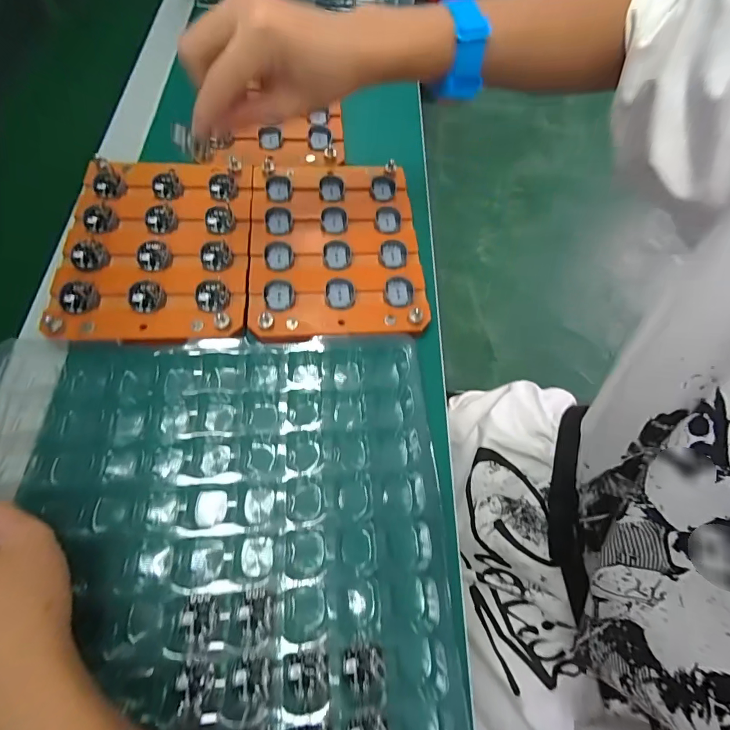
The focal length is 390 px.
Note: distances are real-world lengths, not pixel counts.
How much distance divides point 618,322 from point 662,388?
3.451 feet

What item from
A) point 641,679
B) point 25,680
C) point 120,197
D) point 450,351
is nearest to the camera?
point 25,680

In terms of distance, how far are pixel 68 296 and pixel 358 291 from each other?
0.227 metres

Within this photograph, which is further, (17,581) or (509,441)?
(509,441)

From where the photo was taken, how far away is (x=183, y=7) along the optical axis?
19.25 inches

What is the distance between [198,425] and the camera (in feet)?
0.940

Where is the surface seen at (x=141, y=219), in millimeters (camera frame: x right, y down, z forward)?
(-197, -129, 337)

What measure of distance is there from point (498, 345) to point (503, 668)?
3.182 feet

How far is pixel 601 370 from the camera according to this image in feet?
3.721

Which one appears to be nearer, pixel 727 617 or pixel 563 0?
pixel 727 617

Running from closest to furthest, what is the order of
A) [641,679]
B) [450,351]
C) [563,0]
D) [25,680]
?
[25,680] < [641,679] < [563,0] < [450,351]

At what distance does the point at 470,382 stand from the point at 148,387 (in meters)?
0.987

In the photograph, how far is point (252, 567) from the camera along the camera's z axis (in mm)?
253

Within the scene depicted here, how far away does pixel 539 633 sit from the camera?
0.353 meters

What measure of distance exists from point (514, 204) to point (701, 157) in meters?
1.174

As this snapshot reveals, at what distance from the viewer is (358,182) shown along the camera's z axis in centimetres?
37.7

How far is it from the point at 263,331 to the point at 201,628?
197 mm

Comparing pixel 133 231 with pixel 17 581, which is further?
pixel 133 231

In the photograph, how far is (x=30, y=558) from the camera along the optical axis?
20.0 cm

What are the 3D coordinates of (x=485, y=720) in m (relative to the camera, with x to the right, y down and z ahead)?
(0.102, 0.301, 0.339)

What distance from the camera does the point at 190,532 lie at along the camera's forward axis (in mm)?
238

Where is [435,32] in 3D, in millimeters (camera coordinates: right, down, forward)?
(47, -221, 254)

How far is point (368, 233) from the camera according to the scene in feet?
1.169
